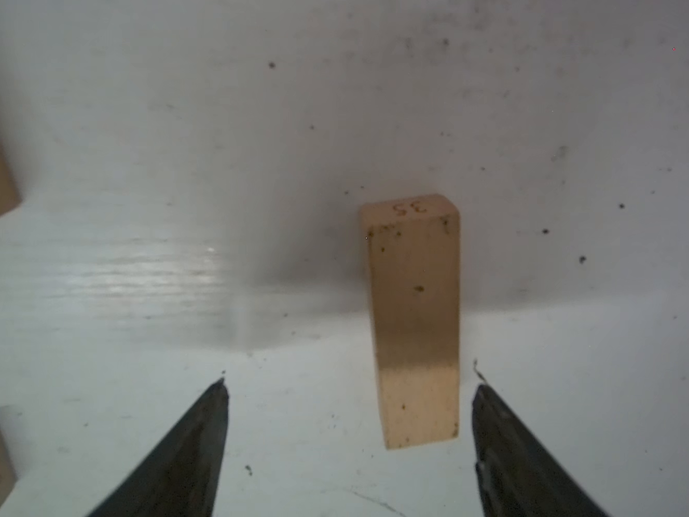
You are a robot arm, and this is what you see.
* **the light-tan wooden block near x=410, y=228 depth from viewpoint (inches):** 3.4
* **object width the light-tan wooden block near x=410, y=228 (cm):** 2.4
